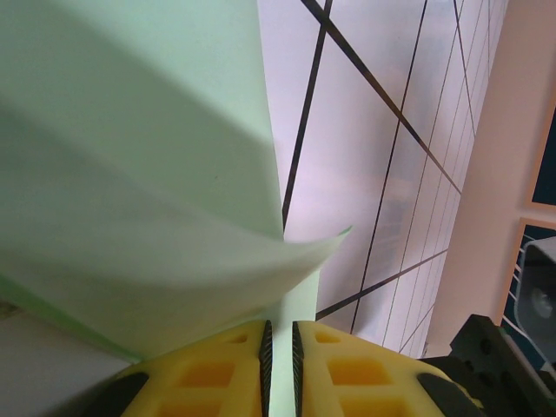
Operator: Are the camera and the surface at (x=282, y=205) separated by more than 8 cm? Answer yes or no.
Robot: yes
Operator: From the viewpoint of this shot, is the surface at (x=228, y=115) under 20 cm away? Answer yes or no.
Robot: yes
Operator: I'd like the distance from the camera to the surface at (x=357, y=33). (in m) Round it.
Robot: around 0.12 m
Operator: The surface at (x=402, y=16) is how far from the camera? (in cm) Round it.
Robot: around 15 cm
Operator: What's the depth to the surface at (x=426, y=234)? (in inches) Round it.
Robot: around 14 in
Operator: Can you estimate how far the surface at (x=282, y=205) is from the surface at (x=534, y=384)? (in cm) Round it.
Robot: around 13 cm
